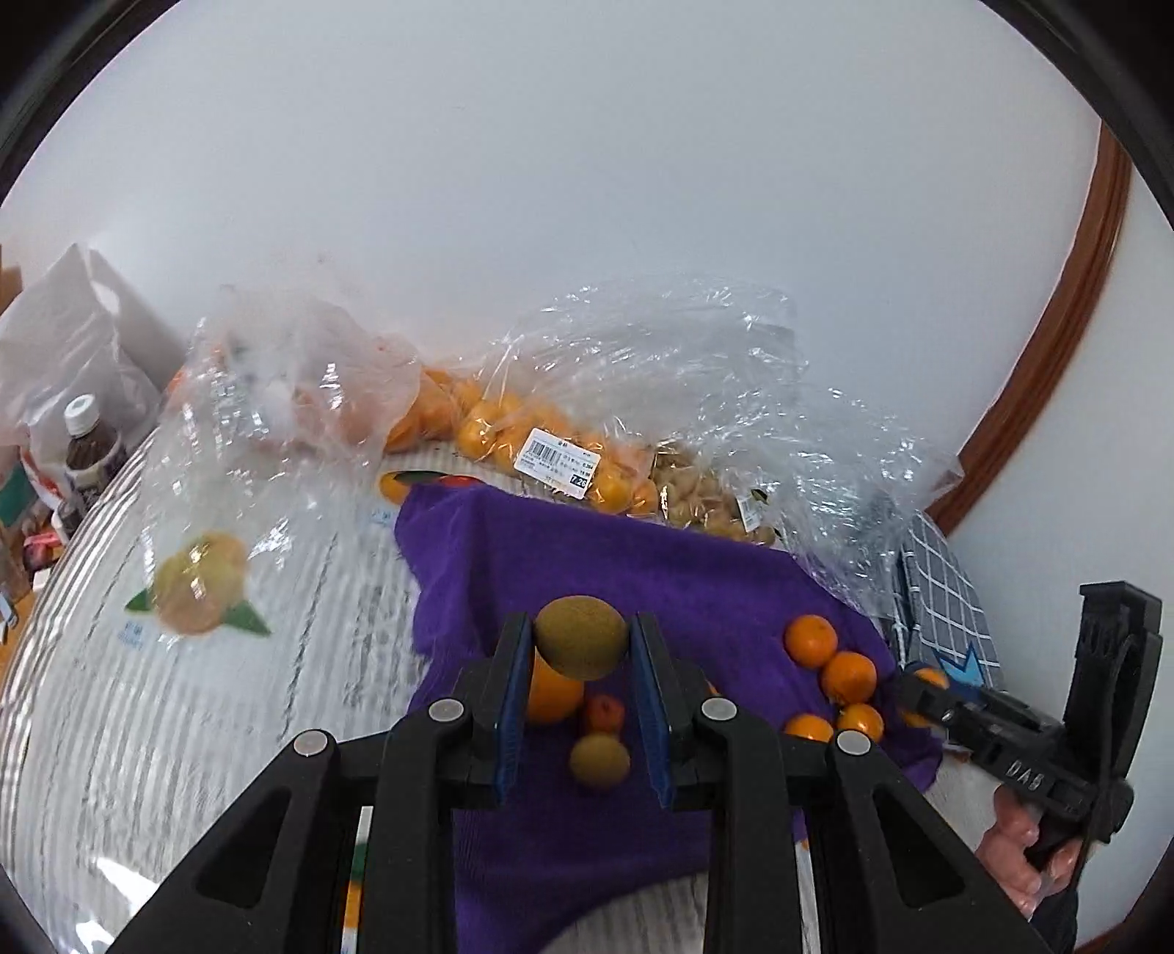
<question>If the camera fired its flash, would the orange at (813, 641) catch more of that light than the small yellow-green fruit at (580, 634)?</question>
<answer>no</answer>
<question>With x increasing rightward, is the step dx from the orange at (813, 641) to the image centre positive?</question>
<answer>no</answer>
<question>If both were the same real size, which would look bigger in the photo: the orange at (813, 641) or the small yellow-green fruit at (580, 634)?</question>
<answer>the small yellow-green fruit</answer>
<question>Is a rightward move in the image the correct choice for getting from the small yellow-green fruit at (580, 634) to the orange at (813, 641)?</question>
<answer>yes</answer>
